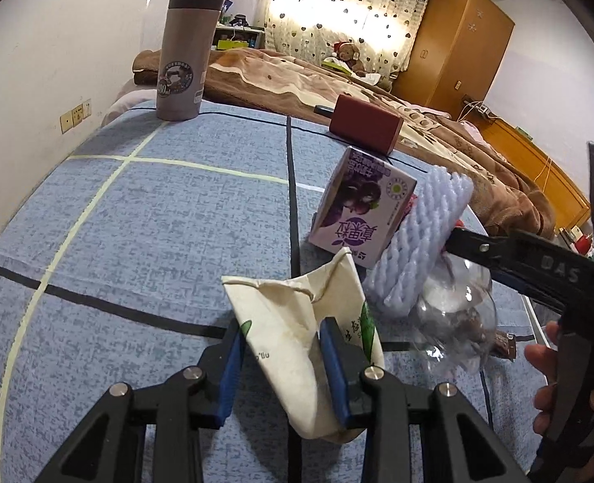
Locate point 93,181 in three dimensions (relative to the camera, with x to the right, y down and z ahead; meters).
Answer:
(-0.180, -0.058, 0.168)

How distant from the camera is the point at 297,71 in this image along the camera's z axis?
0.963m

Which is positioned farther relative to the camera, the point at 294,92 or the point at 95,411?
the point at 294,92

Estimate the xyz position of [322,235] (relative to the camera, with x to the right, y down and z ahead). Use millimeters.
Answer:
(16, -4, 163)

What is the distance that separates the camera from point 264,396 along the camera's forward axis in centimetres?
10.5

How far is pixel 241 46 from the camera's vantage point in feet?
5.419

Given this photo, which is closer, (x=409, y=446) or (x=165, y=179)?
(x=409, y=446)

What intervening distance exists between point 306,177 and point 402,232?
0.132 m

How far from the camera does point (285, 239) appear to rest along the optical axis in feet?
0.603

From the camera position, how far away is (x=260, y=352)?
91 millimetres

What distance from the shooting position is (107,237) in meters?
0.137

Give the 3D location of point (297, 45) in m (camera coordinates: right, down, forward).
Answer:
(0.038, -1.937, 1.949)

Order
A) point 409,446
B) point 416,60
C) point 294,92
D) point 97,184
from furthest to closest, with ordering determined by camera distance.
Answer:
point 416,60 → point 294,92 → point 97,184 → point 409,446

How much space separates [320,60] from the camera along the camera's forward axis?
2.085 m

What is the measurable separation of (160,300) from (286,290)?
0.071 meters

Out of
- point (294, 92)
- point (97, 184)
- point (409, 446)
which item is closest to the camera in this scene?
point (409, 446)

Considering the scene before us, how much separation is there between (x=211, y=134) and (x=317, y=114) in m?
0.437

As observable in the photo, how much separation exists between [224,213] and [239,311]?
0.101 metres

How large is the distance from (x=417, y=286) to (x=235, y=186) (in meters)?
0.162

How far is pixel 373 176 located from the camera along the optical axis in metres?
0.151

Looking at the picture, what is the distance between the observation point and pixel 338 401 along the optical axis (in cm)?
7.1

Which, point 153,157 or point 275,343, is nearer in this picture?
point 275,343

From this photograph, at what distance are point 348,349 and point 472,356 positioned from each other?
0.146 m
